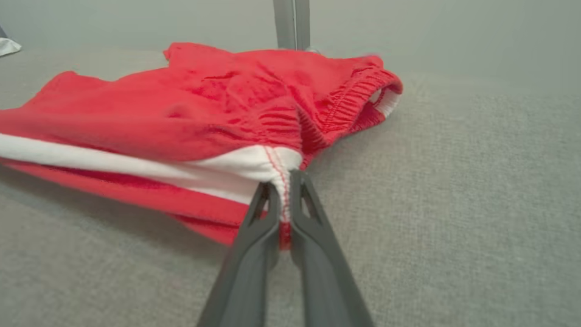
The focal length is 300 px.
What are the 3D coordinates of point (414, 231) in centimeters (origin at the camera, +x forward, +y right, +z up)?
(16.5, 6.6, -3.7)

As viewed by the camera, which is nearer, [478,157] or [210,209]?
[210,209]

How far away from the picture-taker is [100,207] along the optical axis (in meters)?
0.185

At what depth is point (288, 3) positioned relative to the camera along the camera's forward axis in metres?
0.588

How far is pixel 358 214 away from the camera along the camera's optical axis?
174 mm

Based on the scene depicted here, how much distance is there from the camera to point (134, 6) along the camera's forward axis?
688mm

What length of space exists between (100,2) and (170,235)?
2.672 ft

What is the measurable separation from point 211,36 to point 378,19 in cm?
37.0

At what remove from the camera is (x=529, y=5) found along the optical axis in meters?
0.472

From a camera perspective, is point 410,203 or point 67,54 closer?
point 410,203

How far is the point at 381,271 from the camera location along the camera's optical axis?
0.150 meters

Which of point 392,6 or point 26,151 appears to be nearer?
point 26,151

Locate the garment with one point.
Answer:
(189, 109)

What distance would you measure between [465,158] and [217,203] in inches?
6.51

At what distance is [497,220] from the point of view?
168mm

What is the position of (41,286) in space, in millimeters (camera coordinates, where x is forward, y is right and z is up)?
(150, -133, -66)

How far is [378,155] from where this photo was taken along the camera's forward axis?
0.207 metres

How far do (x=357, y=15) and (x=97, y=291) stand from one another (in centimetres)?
59.0
